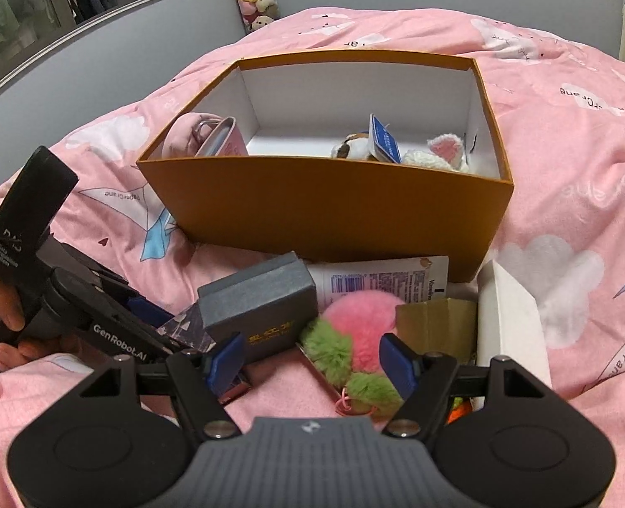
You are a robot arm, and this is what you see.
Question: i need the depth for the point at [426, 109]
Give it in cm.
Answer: 34.0 centimeters

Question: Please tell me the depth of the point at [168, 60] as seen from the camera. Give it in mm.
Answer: 1434 millimeters

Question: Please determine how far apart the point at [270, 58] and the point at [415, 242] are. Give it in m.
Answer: 0.293 meters

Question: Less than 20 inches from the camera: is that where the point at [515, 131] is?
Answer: yes

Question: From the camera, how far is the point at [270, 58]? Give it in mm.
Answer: 338 millimeters

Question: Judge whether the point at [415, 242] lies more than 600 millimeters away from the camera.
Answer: no

